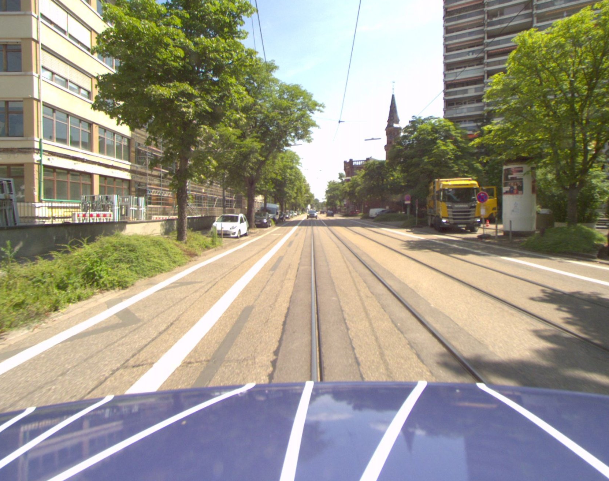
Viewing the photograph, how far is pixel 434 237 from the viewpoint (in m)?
20.8

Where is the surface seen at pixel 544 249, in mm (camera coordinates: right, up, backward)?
(9044, -319, -12422)

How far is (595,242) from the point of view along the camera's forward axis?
13.7 metres

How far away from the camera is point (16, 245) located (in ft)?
33.6

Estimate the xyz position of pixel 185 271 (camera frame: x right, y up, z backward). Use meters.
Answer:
(-3.35, -0.86, -9.62)

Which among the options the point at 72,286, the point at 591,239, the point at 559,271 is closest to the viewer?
the point at 72,286

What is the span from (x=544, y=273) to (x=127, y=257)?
418 inches

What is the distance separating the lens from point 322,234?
79.4ft

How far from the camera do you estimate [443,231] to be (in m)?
23.0

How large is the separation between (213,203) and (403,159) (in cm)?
3932

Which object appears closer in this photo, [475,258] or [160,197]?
[475,258]

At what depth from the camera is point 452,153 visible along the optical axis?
29.6 meters

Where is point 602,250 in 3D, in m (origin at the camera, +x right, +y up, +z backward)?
(11.43, -0.37, -12.63)

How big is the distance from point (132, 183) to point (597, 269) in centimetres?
3552

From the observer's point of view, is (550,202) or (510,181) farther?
(550,202)

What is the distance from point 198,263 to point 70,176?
2040 cm

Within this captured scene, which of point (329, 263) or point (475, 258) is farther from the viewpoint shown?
point (475, 258)

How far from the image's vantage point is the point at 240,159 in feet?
69.3

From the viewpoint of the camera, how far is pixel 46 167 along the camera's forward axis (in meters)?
22.7

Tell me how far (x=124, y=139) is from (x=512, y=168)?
3349cm

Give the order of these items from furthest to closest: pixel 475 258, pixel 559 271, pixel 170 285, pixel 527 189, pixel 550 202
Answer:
1. pixel 550 202
2. pixel 527 189
3. pixel 475 258
4. pixel 559 271
5. pixel 170 285

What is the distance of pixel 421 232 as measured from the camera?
25311 mm

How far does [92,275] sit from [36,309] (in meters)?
1.38
